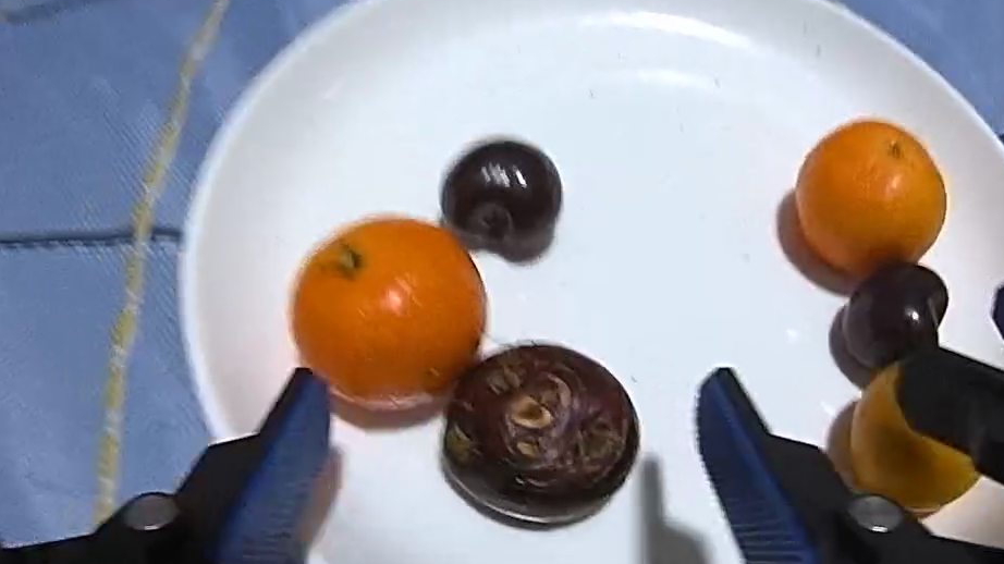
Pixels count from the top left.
In this photo, which way should my eyes move to go from the yellow-orange fruit at pixel 904,453 to the dark purple mangosteen, left or right?
left
If the photo is flipped horizontally, on which side of the dark purple mangosteen would the yellow-orange fruit at pixel 904,453 appear: right or left?
left
